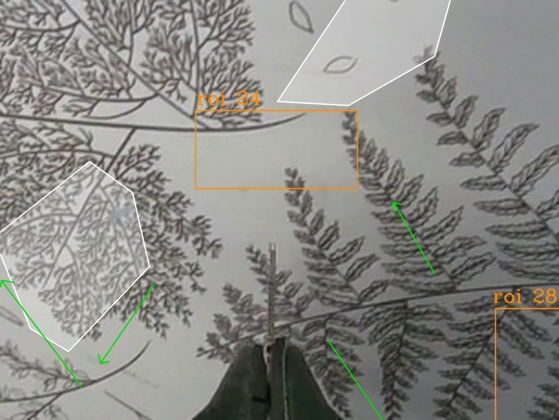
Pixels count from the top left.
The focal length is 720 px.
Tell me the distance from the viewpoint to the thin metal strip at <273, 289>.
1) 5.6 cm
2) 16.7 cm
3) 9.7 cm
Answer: 2) 16.7 cm
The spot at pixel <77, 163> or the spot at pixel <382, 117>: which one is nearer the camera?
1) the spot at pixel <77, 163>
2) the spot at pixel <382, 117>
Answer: 2) the spot at pixel <382, 117>
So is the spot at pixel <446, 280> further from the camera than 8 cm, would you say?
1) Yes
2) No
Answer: 1) Yes
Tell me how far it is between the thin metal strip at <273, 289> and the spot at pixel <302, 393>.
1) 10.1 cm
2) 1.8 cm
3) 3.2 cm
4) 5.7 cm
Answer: 4) 5.7 cm
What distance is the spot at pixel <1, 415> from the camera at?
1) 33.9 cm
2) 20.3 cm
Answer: 2) 20.3 cm
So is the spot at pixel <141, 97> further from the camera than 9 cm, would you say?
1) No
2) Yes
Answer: 2) Yes
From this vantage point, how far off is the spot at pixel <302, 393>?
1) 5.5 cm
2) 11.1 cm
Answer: 2) 11.1 cm
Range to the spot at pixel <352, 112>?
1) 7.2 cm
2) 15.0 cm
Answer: 2) 15.0 cm
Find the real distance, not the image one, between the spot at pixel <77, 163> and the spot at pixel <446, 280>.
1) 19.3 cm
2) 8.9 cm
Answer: 2) 8.9 cm
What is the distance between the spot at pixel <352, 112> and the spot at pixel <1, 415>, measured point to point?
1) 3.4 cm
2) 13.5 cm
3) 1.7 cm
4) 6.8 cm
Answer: 2) 13.5 cm
